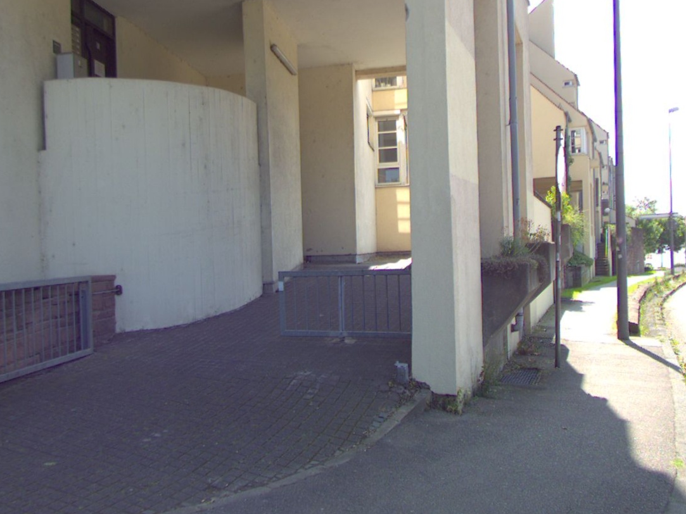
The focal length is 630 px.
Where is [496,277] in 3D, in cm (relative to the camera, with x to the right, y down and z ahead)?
(166, 22, 708)

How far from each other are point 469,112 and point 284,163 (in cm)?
465

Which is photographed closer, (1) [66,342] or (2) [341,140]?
(1) [66,342]

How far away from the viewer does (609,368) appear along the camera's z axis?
329 inches

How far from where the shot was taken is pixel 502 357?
811 cm

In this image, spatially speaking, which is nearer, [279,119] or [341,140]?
[279,119]

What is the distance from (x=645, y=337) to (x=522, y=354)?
11.6 ft

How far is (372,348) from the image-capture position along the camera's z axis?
650 cm

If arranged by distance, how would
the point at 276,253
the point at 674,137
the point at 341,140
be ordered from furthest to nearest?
1. the point at 674,137
2. the point at 341,140
3. the point at 276,253

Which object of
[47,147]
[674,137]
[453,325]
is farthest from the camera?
[674,137]

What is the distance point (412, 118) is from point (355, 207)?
7.80 meters

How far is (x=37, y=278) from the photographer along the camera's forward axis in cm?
620

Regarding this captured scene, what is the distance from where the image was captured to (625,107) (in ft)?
38.7

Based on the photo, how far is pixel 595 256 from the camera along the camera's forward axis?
3933cm

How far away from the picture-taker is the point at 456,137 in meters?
5.80

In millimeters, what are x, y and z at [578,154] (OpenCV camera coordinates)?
(13584, -5748, 38022)

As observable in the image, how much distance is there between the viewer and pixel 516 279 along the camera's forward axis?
698 cm

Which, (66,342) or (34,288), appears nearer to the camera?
(34,288)

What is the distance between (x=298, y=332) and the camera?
22.9 feet

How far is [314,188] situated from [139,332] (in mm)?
6459

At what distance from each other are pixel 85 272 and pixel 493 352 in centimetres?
502

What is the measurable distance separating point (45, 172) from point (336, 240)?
6822mm

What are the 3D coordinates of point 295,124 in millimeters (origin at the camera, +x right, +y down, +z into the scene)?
(-877, -2338, 11476)
